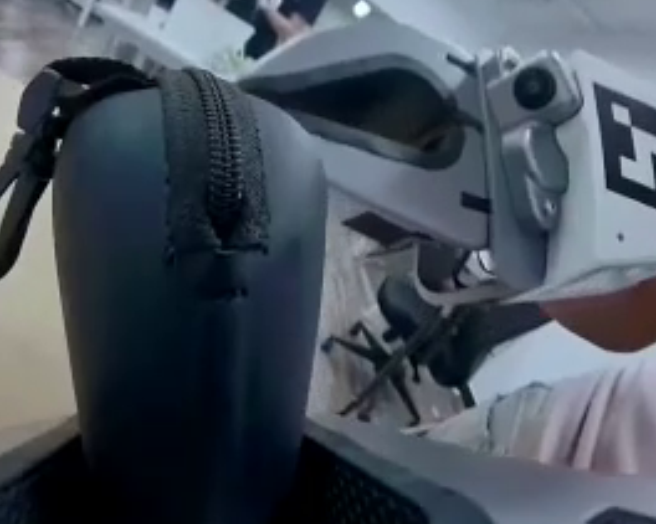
Q: How much distance lies between point (296, 199) and point (523, 264), point to point (m)? A rough figure will do. Tell me briefly.
A: 0.11m or so.
Q: Could you estimate how far point (296, 199) is from the camera (m)? A rough figure will do. Tell me briefly.
A: About 0.08m.
Q: Depth estimate for the zipper located at (222, 162), please. (in m) A rough figure will do. Tell me briefly.
A: Close to 0.07m.
Q: Work out how far the zipper located at (222, 162) is from point (217, 266). (in m) A rough figure will do. Tell me briefly.
A: Somewhere around 0.02m.
Q: So how far away from us is point (523, 264) in this picture (m)? A rough figure will do. Tell me briefly.
A: About 0.15m from the camera.
